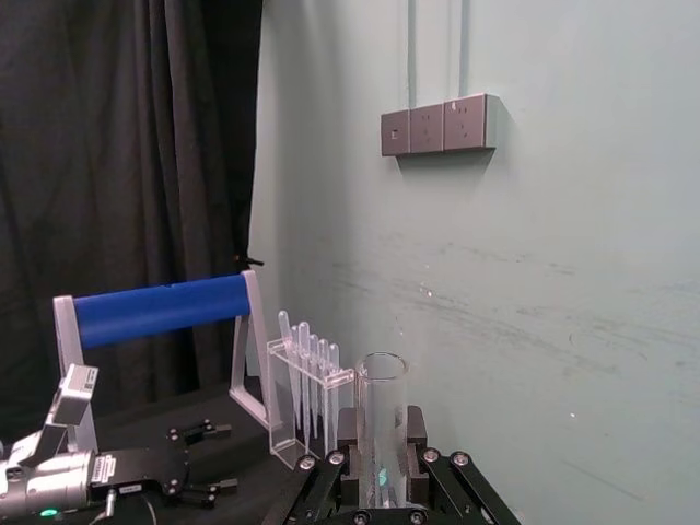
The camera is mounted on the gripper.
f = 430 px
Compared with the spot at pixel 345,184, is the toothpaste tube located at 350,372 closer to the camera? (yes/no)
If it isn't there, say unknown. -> unknown
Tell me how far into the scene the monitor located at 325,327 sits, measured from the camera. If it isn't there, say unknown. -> unknown
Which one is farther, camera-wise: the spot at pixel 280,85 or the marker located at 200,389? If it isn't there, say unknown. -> unknown
